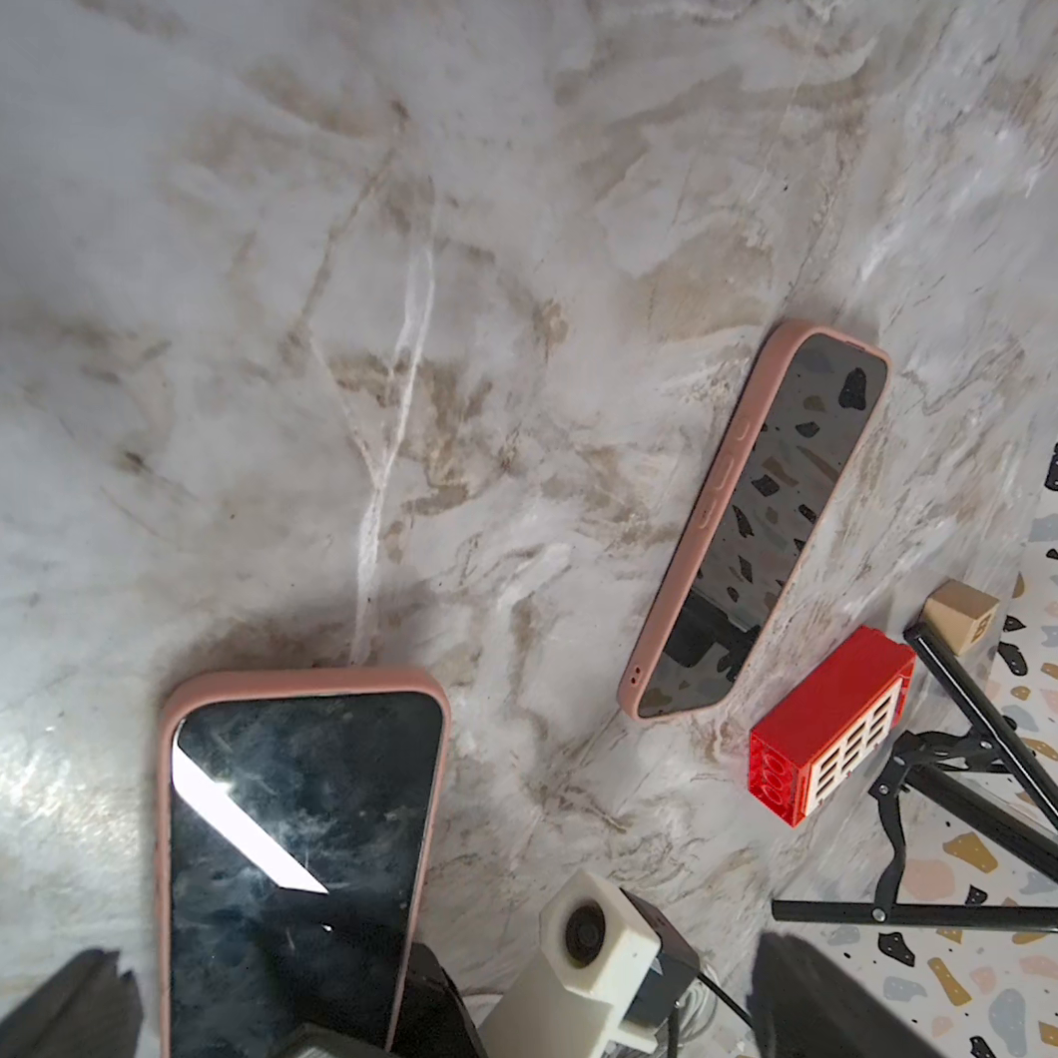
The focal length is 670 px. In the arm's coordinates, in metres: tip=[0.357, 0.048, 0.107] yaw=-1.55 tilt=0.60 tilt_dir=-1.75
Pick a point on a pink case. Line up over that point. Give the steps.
Pink case: at (305, 683)
Going straight down, the gripper lands at: (224, 628)
Error right in the picture ≈ 0.014 m
Error up in the picture ≈ -0.013 m
Picture right, in the arm's axes = (cos(yaw), sin(yaw)) = (cos(-1.55), sin(-1.55)) = (0.021, -1.000)
Picture up, in the arm's axes = (-sin(yaw), cos(yaw)) = (1.000, 0.021)
Move = error right × picture right + error up × picture up = 0.014 × (0.021, -1.000) + (-0.013) × (1.000, 0.021) = (-0.013, -0.014) m
Target = tip + move = (0.357, 0.048) + (-0.013, -0.014) = (0.344, 0.034) m
Length of the move = √((-0.013)² + (-0.014)²) = 0.019 m
Lined up already (within 0.02 m)? 0.019 < 0.02, so yes
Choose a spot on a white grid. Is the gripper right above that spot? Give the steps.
White grid: at (857, 741)
Going straight down, the gripper lands at: (224, 628)
Error right in the picture ≈ 0.319 m
Error up in the picture ≈ -0.179 m
Picture right, in the arm's axes = (cos(yaw), sin(yaw)) = (cos(-1.55), sin(-1.55)) = (0.021, -1.000)
Picture up, in the arm's axes = (-sin(yaw), cos(yaw)) = (1.000, 0.021)
Move = error right × picture right + error up × picture up = 0.319 × (0.021, -1.000) + (-0.179) × (1.000, 0.021) = (-0.172, -0.323) m
Target = tip + move = (0.357, 0.048) + (-0.172, -0.323) = (0.185, -0.275) m
Length of the move = √((-0.172)² + (-0.323)²) = 0.366 m
Lined up (within 0.02 m)? 0.366 ≥ 0.02, so no
